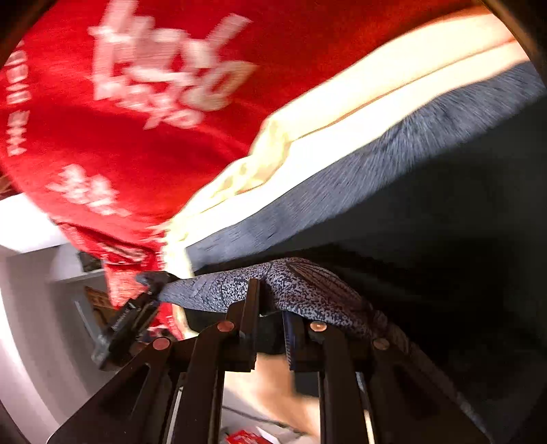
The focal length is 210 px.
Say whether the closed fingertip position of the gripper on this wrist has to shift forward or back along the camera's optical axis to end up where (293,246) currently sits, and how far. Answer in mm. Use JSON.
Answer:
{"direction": "forward", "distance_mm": 62}

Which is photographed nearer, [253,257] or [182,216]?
[253,257]

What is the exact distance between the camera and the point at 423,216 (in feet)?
0.325

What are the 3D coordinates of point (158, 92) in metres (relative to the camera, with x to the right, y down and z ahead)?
(-0.097, -0.121, 0.134)

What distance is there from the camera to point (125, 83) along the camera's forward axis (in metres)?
0.115

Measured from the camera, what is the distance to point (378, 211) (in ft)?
0.400

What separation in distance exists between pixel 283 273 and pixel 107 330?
0.245 m

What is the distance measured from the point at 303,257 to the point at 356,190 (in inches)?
2.91

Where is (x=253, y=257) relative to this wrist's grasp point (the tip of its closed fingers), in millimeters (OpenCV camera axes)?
(-20, -7, 120)

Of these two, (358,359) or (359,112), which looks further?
(359,112)

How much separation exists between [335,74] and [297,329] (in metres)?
0.176

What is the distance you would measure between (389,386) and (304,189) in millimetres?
159

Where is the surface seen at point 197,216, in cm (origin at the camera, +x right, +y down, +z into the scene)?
(-12.9, -2.9, 36.2)

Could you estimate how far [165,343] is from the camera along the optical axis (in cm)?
6.7

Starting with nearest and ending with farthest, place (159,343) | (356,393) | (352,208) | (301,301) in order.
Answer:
(356,393) → (159,343) → (301,301) → (352,208)

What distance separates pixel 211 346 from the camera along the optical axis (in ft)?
0.220

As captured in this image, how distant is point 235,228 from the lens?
0.283m

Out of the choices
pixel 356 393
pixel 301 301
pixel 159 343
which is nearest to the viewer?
pixel 356 393

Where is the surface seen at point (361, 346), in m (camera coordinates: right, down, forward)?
(0.036, 0.045, 0.068)

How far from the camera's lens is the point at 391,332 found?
0.093 m

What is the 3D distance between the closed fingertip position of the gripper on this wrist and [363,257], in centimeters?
6.6

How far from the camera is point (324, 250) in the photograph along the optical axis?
15.9 centimetres

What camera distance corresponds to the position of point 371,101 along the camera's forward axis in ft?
0.381

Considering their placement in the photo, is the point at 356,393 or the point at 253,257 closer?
the point at 356,393

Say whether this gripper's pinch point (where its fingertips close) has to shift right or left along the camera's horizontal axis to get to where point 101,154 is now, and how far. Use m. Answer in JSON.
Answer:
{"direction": "left", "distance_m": 0.221}

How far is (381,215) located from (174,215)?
39.6 cm

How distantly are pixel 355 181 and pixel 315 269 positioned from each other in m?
0.066
